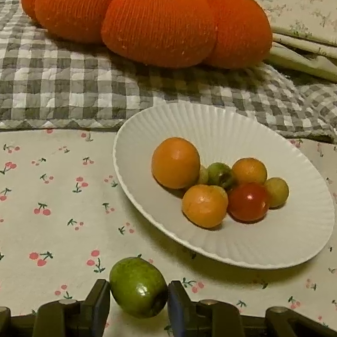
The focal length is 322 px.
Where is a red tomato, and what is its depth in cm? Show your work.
Location: (247, 202)
Opposite edges: (248, 182), (248, 223)
Size in the image = 223 - 182 = 41 px
Real size ≈ 3.5 cm
Distance from the camera = focal length * real size / size in the image = 322 * 3.5 / 41 = 27.5 cm
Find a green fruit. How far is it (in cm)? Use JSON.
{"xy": [138, 287], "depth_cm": 14.2}
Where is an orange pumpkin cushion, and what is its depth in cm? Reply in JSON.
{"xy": [148, 15], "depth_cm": 28.5}
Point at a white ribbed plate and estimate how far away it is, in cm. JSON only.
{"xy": [294, 199], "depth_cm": 28.6}
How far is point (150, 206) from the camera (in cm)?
23.1
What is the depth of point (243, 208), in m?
0.26
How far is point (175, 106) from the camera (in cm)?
32.7
